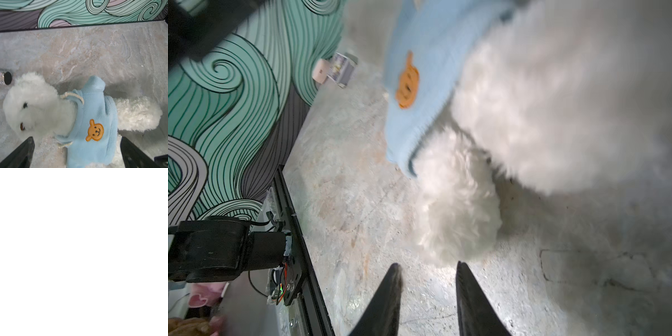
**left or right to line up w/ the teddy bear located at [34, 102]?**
left

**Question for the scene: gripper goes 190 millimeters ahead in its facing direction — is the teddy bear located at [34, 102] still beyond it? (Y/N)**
N

